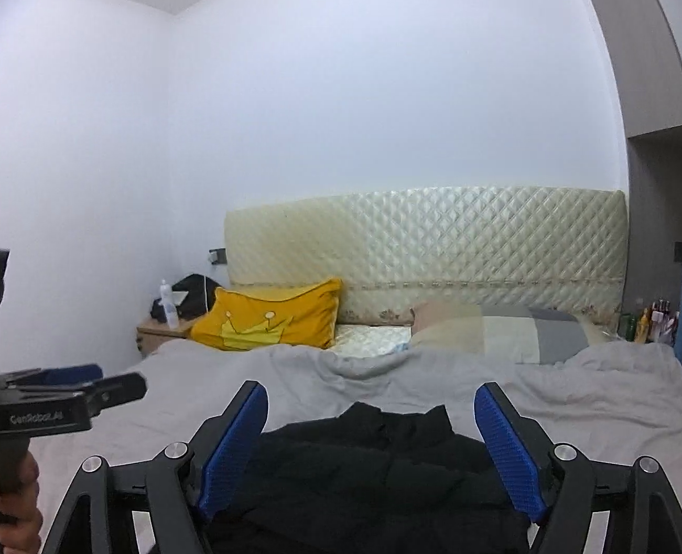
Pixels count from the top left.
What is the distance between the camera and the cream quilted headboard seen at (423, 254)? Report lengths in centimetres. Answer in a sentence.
In this image, the depth of the cream quilted headboard seen at (423, 254) is roughly 113.8 centimetres.
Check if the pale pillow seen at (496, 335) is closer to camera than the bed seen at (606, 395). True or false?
False
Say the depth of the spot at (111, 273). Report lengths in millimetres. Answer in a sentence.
The spot at (111, 273) lies at roughly 1254 millimetres from the camera.
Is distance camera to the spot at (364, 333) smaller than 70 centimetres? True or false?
False
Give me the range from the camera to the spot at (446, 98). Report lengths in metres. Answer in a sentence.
Seen from the camera, the spot at (446, 98) lies at a depth of 1.036 metres.
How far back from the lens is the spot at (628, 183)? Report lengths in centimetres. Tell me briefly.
The spot at (628, 183) sits 79.9 centimetres from the camera.
